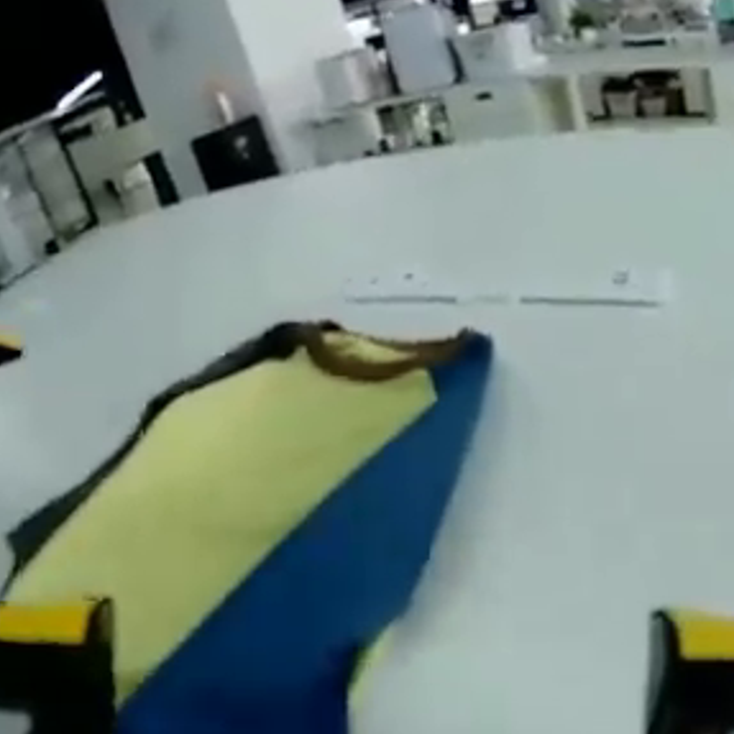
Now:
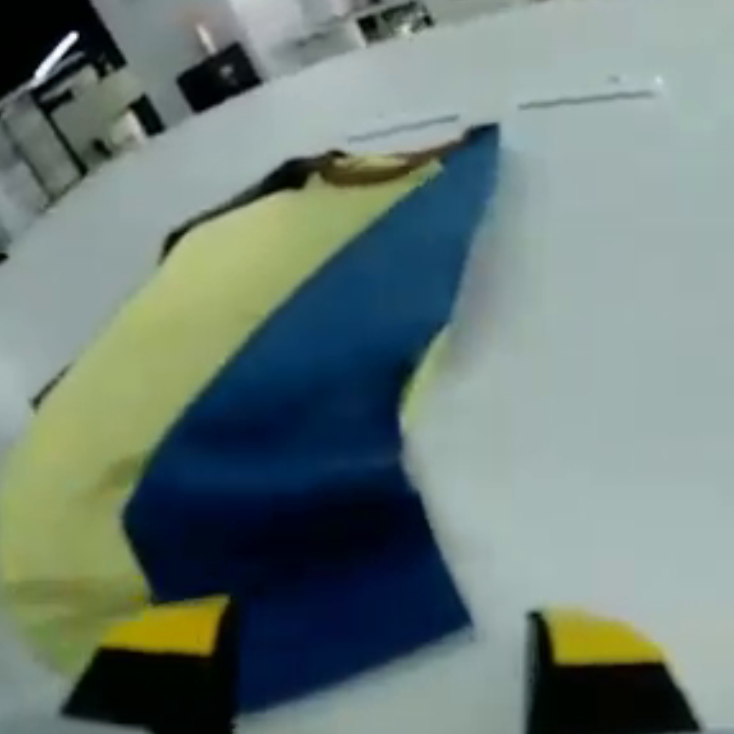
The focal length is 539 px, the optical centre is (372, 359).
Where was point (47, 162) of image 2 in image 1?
[57, 195]
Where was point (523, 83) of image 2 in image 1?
[528, 253]
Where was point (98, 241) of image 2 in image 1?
[88, 336]
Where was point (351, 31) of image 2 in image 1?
[368, 119]
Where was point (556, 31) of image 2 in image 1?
[569, 181]
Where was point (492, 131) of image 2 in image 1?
[486, 347]
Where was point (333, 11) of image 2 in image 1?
[353, 97]
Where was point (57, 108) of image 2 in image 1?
[74, 142]
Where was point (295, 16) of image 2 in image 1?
[315, 98]
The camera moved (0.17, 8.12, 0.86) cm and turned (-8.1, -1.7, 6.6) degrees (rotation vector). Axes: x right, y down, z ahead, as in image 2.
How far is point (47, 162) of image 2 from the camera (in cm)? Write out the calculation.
Match in image 1: (57, 195)
Lens distortion: too large to triangulate
Depth by eye: about 476.6 cm
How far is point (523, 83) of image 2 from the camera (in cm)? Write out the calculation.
Match in image 1: (528, 253)
Lens distortion: too large to triangulate
Depth by eye: about 43.5 cm
